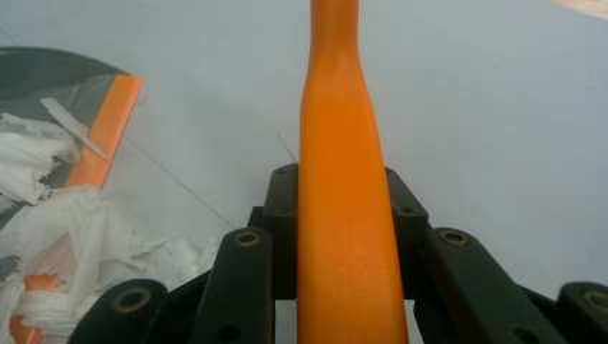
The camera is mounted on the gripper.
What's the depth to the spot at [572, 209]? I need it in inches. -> 6.4 in.
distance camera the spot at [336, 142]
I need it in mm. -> 86 mm.
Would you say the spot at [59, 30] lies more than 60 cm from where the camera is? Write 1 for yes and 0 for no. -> 0
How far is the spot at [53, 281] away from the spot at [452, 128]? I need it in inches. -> 9.0 in.
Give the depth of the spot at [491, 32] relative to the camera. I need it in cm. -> 23.9 cm.
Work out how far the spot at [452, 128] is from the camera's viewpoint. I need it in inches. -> 7.6 in.
